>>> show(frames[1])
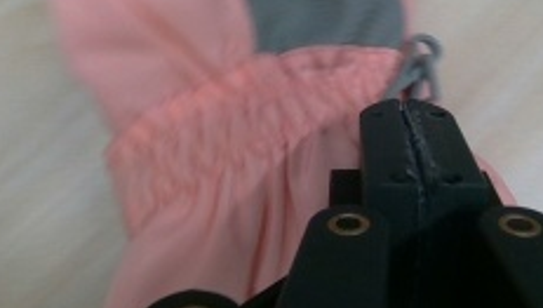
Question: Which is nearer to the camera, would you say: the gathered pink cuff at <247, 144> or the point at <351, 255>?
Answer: The point at <351, 255>.

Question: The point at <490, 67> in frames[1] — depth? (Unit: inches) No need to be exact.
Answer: 6 inches.

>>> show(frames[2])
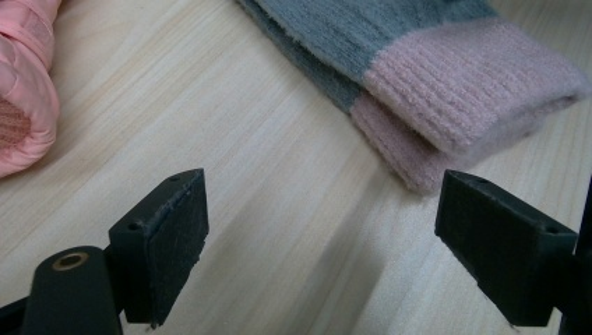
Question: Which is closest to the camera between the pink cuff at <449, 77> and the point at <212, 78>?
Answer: The pink cuff at <449, 77>.

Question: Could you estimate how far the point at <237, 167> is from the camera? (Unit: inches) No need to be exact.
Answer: 5 inches.

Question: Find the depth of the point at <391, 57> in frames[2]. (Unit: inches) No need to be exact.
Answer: 5 inches.

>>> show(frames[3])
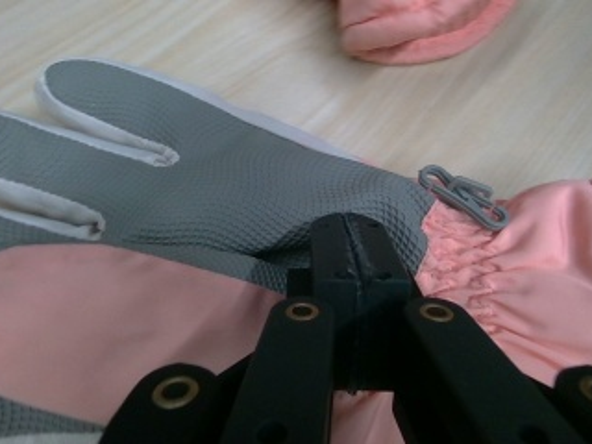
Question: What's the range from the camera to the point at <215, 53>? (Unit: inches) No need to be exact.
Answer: 6 inches.

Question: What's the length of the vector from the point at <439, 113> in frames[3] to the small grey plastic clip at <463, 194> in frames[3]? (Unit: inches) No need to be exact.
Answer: 2 inches.

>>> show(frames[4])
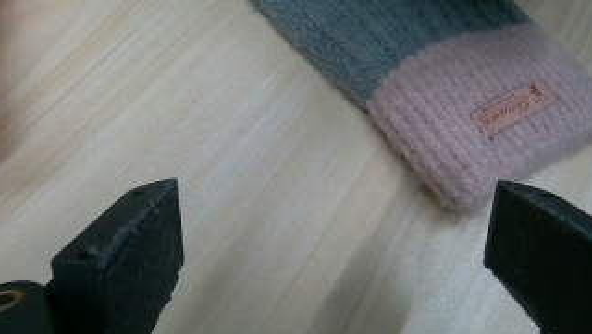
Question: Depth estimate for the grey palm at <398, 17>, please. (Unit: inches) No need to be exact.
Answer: 6 inches.

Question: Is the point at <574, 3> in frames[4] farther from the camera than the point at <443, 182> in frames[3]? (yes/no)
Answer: Yes.

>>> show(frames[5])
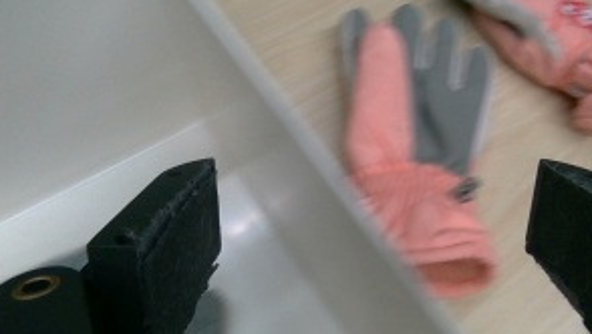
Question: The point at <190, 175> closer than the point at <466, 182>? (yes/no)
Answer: Yes.

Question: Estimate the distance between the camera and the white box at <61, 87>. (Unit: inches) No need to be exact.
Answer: 9 inches.

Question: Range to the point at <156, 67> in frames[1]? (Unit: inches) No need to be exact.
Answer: 6 inches.

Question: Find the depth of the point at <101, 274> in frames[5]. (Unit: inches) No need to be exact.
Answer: 3 inches.

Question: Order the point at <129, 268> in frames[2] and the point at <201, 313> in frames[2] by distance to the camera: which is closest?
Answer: The point at <129, 268> in frames[2].

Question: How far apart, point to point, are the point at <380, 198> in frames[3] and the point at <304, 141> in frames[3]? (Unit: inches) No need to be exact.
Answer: 2 inches.

